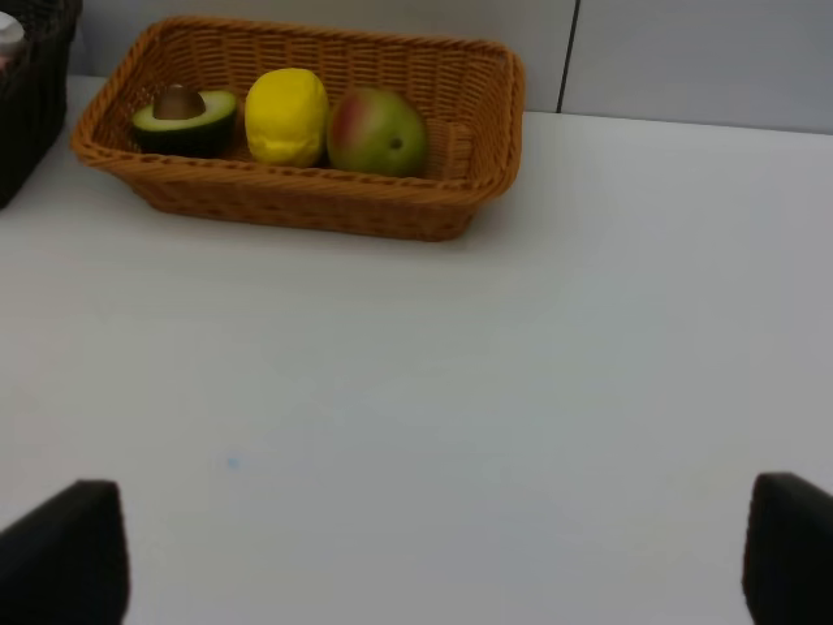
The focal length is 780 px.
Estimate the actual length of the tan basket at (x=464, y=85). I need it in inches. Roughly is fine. About 11 in.
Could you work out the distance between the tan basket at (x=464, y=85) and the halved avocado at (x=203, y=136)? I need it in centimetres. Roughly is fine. About 20 cm.
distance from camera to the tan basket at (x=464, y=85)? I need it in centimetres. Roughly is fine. About 60 cm.
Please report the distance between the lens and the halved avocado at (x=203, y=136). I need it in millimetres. About 545 mm.
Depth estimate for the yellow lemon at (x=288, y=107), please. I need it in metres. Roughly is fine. About 0.52 m.
